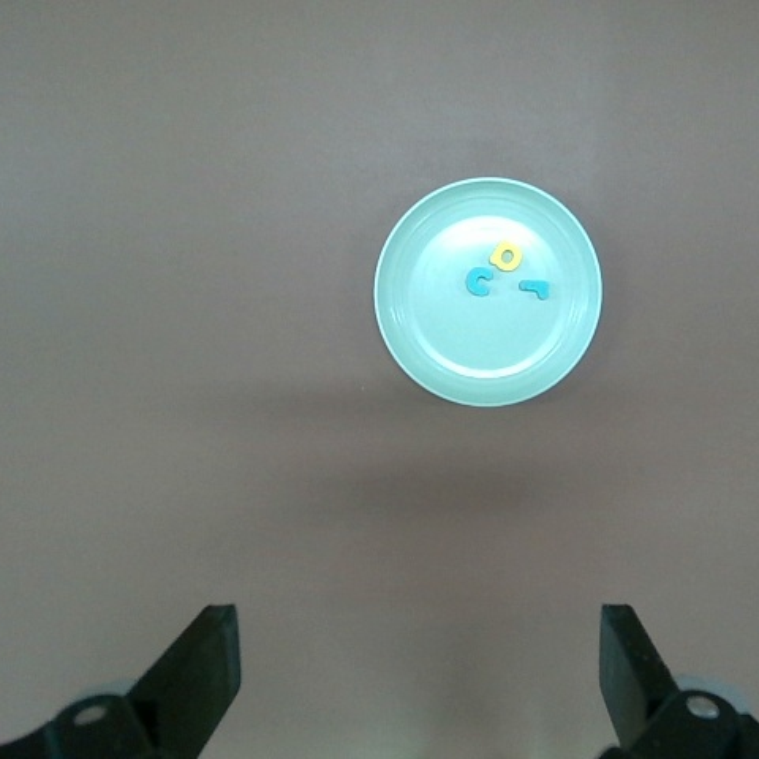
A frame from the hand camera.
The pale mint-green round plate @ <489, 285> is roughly 196 mm across.
